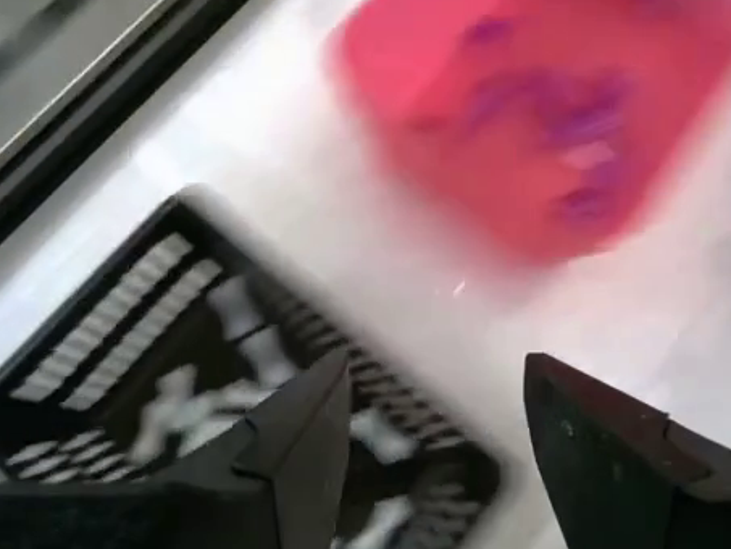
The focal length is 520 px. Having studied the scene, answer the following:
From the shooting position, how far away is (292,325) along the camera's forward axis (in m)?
0.223

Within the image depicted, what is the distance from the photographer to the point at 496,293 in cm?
22.3

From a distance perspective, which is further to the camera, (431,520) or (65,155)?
(65,155)

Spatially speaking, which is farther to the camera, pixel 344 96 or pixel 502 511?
pixel 344 96

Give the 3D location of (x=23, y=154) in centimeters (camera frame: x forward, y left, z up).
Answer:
(24.5, 15.6, 5.5)

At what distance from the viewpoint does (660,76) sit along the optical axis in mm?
239

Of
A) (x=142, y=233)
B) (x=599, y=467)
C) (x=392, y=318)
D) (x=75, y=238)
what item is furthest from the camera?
(x=75, y=238)

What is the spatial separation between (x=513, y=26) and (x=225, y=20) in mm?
145

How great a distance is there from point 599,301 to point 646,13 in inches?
5.73

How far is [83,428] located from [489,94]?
0.734 feet

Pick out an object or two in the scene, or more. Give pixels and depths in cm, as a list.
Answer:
- black bin [81,360]: 19.9 cm

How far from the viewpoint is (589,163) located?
0.229m

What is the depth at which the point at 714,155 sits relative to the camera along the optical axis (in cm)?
22.8

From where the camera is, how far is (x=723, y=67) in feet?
0.777

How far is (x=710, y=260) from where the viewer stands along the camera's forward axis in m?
0.217

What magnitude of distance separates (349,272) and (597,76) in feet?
0.486

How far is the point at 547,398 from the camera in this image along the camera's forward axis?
9.0cm

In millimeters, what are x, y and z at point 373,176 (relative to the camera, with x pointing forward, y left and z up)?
(243, -4, 45)
